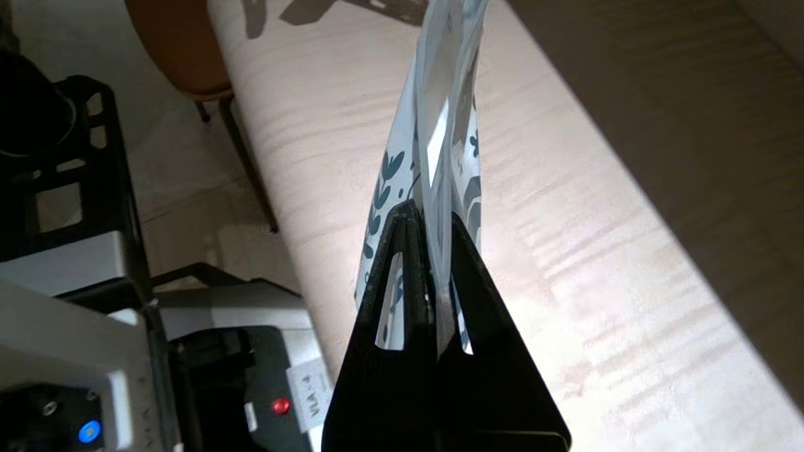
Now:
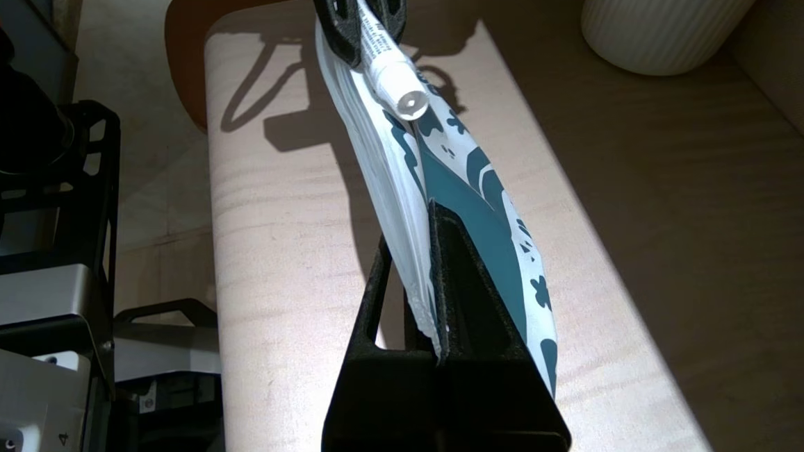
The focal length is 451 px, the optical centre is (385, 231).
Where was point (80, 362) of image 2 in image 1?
[137, 318]
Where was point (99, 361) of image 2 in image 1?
[151, 316]
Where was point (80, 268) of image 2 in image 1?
[115, 234]
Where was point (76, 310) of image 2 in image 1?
[121, 272]
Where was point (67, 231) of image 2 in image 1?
[92, 203]
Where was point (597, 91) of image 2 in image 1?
[582, 4]
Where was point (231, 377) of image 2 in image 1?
[316, 283]
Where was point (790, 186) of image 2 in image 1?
[748, 67]
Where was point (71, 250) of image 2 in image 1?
[101, 220]
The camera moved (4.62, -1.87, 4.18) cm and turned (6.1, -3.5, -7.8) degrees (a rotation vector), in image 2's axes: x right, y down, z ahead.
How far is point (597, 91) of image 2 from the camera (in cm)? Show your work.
In image 1: (582, 4)
Lens distortion: small
Corrected for the turn = (582, 4) rotated by (-6.1, 3.5, 7.8) degrees = (632, 85)
Disparity in x = 632 − 597 = 35 px
Pixels from centre = 632 − 385 = 247 px
Depth = (focal length × move right − pixels from centre × move ahead) / disparity = (451 × 4.62 − 247 × 4.18) / 35 = (2083.62 − 1032.46) / 35 = 1051.16 / 35 = 30.0 cm
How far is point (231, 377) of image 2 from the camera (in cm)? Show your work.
In image 1: (316, 283)
Lens distortion: small
Corrected for the turn = (316, 283) rotated by (-6.1, 3.5, 7.8) degrees = (333, 324)
Disparity in x = 333 − 231 = 102 px
Pixels from centre = 333 − 385 = -52 px
Depth = (focal length × move right − pixels from centre × move ahead) / disparity = (451 × 4.62 − (-52) × 4.18) / 102 = (2083.62 − (-217.36)) / 102 = 2300.98 / 102 = 22.6 cm
